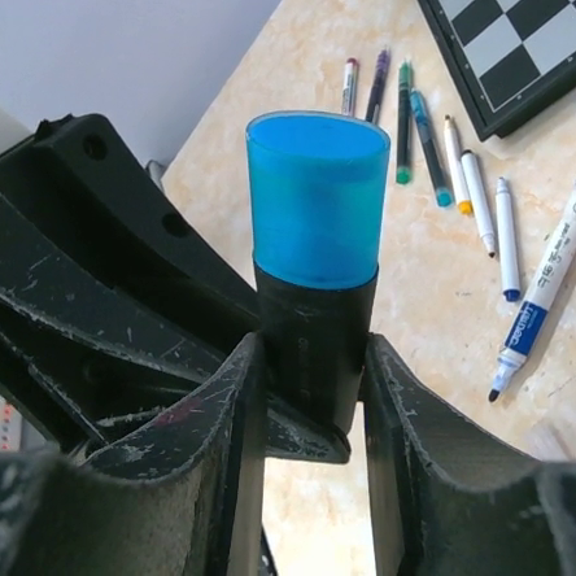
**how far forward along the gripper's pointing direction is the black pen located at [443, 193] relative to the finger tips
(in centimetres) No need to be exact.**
Looks like 21 cm.

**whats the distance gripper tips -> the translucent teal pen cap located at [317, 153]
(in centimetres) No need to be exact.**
6 cm away.

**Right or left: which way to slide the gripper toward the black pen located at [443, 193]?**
Right, I think.

